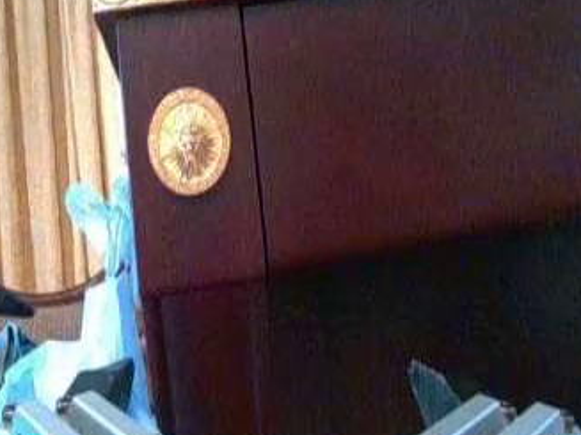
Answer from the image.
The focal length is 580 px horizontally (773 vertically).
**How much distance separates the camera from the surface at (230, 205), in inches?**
That's 12.2 inches.

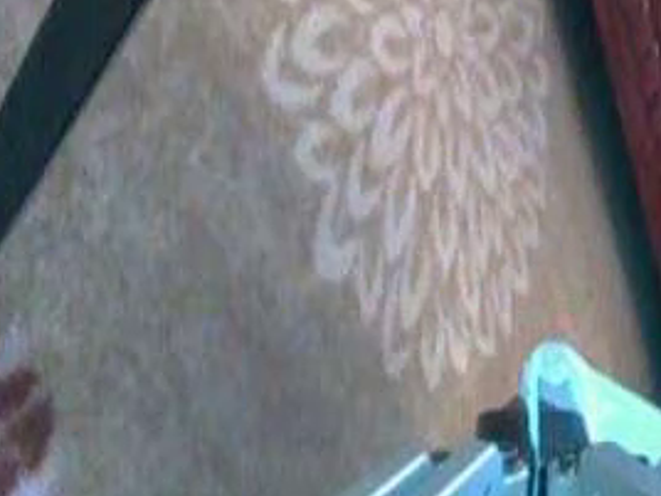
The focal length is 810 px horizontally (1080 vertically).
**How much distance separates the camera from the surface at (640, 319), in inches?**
That's 40.1 inches.

